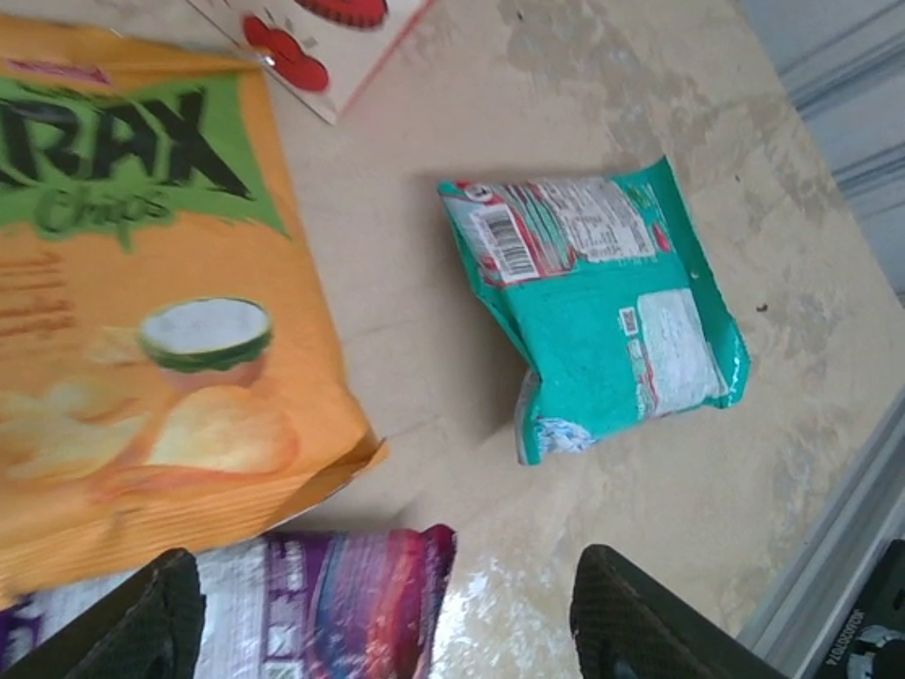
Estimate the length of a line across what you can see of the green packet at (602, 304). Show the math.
Physical span ≈ 11.8 cm
Edges: (565, 179), (639, 423)
Span in the image = √((639 - 565)² + (423 - 179)²) = 255 px
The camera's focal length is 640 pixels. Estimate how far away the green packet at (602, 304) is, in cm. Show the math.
Distance = focal length × physical span / span in the image = 640 × 11.8 / 255 = 29.6 cm
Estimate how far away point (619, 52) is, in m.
0.379
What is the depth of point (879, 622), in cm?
36.7
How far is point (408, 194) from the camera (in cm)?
29.0
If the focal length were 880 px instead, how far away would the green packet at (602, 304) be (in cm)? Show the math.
Distance = focal length × physical span / span in the image = 880 × 11.8 / 255 = 40.7 cm
